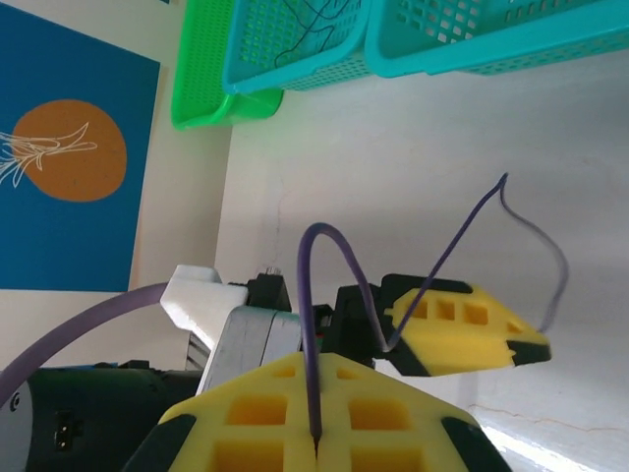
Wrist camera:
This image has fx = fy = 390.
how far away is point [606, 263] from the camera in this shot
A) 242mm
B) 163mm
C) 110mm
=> A
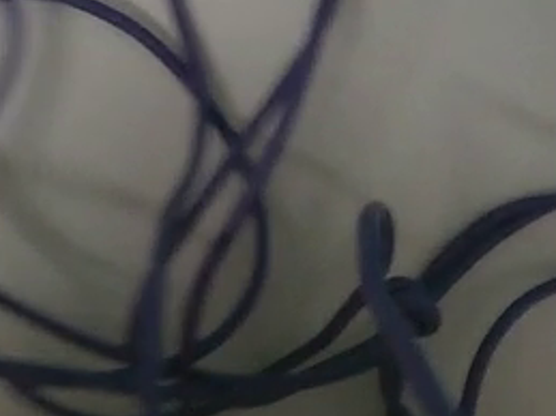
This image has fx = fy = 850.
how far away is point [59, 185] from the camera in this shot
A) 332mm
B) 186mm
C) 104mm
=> C
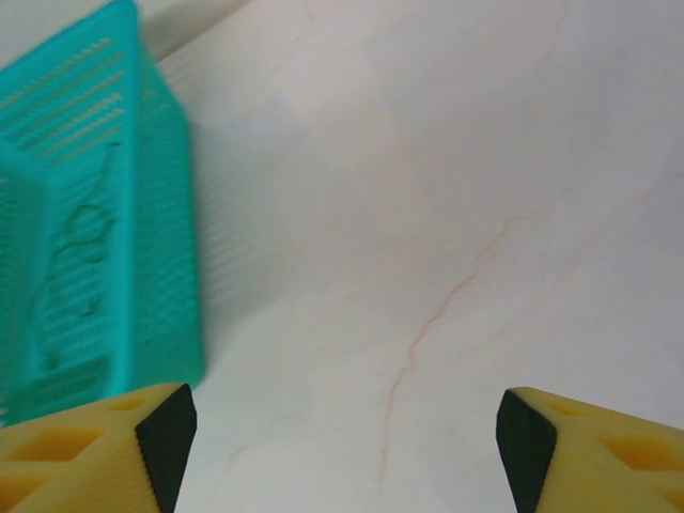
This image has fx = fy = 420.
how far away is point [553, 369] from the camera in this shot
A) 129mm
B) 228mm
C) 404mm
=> B
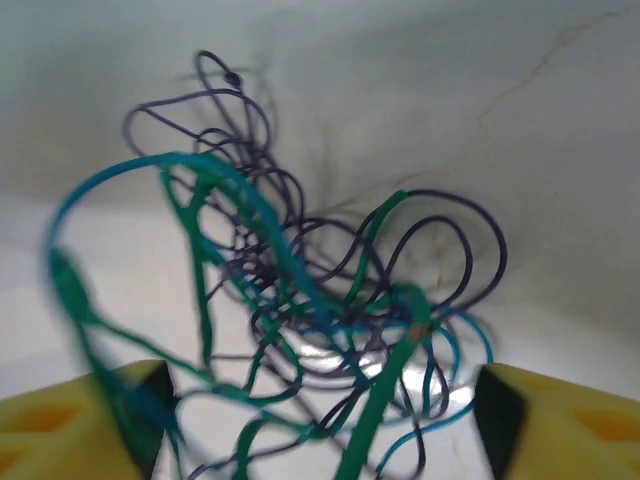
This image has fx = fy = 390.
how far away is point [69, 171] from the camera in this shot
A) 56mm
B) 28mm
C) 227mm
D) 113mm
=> C
